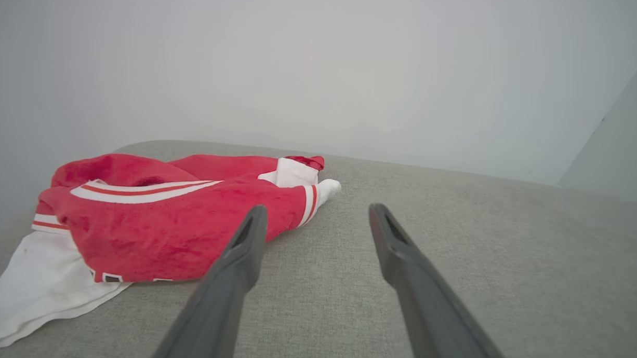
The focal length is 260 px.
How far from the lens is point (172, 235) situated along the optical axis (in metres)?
0.19

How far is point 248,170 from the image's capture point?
13.48 inches

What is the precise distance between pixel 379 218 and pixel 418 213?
25.1 cm

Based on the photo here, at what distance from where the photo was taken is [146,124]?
1.781 feet

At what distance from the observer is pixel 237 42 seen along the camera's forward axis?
0.46 meters

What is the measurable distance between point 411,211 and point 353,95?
0.964 ft

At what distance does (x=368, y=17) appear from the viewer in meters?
0.44

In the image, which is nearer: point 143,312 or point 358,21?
point 143,312

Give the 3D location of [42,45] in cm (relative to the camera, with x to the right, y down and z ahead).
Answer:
(-52.0, -25.2, 44.6)

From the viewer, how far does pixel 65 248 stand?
23.3 centimetres

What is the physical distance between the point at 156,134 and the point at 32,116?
0.27 m

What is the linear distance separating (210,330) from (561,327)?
29.6cm

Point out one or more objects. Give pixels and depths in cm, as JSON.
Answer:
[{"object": "garment", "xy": [159, 222], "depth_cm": 18.8}]

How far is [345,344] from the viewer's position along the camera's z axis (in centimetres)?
19.1

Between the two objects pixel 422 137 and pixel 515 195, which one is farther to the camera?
pixel 422 137

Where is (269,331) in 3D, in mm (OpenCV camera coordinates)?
(-37, 115, 194)

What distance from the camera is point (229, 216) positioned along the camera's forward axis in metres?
0.20

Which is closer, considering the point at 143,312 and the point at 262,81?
the point at 143,312
